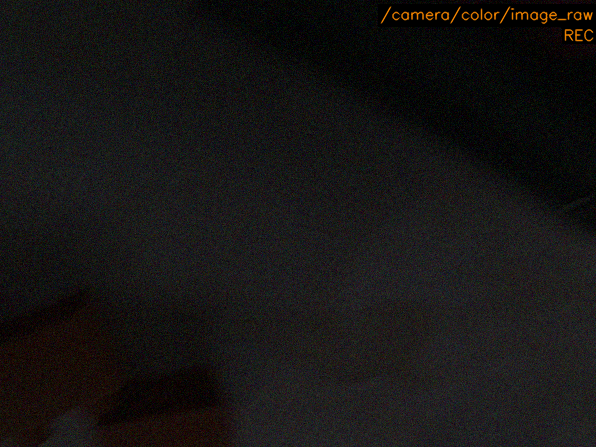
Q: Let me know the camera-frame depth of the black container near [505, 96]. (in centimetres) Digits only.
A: 15.3
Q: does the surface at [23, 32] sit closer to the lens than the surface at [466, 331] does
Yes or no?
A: yes
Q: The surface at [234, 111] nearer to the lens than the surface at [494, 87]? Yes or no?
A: no
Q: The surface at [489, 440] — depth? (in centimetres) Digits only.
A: 21.0
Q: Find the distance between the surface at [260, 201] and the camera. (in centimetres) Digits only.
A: 18.6
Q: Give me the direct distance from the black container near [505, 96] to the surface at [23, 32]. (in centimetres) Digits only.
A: 11.2
